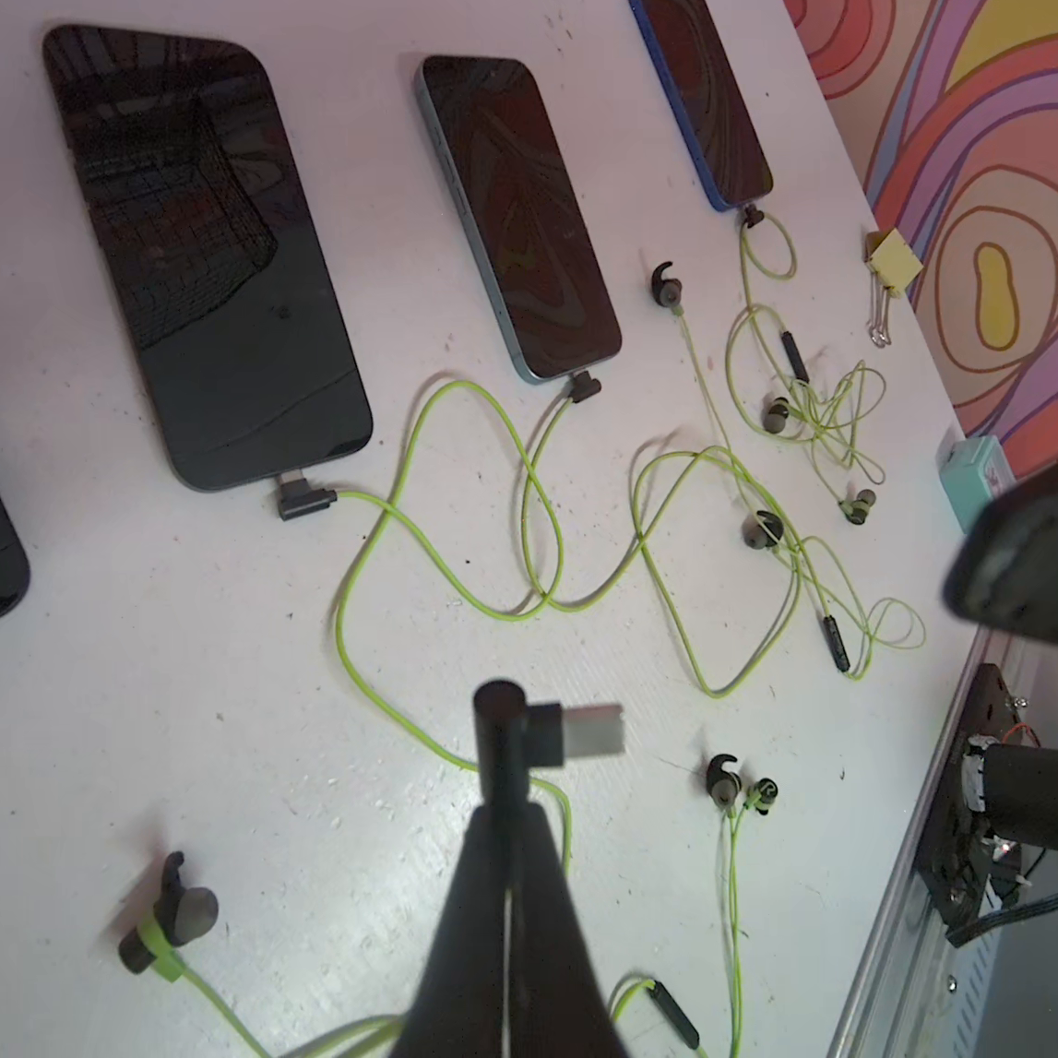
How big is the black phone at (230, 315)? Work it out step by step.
Physical size ≈ 15.1 cm
Edges: (145, 31), (278, 473)
Apparent size = √((278 − 145)² + (473 − 31)²) = 462 px
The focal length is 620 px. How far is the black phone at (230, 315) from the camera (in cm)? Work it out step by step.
Depth = focal length × physical size / apparent size = 620 × 15.1 / 462 = 20.3 cm
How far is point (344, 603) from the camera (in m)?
0.223
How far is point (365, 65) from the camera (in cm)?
27.2
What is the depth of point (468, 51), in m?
0.308
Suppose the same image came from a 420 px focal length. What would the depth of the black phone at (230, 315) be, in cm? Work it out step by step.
Depth = focal length × physical size / apparent size = 420 × 15.1 / 462 = 13.7 cm
